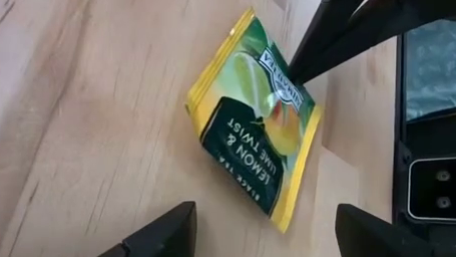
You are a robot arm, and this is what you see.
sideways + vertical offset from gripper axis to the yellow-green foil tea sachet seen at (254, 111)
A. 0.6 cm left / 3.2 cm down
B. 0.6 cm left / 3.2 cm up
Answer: B.
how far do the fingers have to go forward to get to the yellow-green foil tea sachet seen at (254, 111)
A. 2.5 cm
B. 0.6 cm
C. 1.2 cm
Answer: A.
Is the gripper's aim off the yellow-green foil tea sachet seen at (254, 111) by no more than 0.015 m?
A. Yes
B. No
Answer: B.
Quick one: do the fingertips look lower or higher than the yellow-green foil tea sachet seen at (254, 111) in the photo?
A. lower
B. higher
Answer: A.
